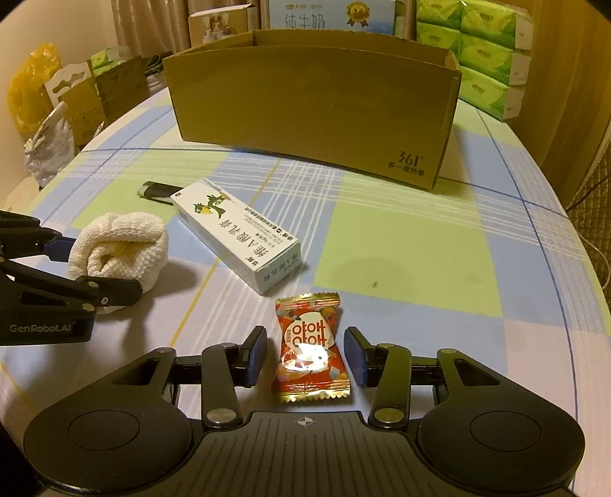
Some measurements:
The surface at [65, 330] has a depth from the camera of 9.6 centimetres.
The red candy packet near [311, 349] has a depth from the camera of 13.0 centimetres.
The surface at [96, 226] has a depth from the camera of 14.6 centimetres.
The surface at [277, 377] has a depth from the camera of 12.5 centimetres.
The surface at [414, 280] has a depth from the camera of 19.9 centimetres.
The surface at [143, 158] has a depth from the camera of 33.2 centimetres.
From where the picture was taken, the surface at [418, 405] is about 13.6 centimetres away.
As the crow flies, the red candy packet near [311, 349] to the surface at [418, 405] is 7.1 centimetres.
